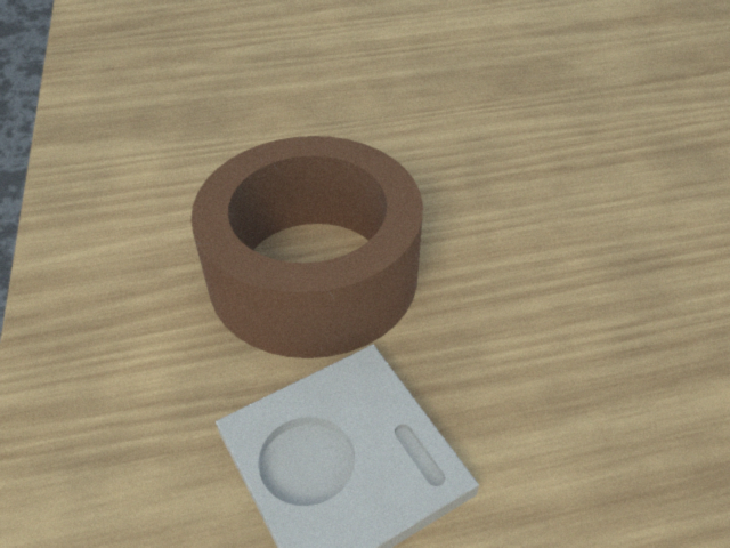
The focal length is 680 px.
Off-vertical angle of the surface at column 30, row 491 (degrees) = 90
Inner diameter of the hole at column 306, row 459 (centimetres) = 4
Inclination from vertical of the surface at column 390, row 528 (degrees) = 89
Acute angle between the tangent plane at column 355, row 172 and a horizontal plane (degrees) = 89
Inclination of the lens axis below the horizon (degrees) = 48
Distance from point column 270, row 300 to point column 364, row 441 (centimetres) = 7
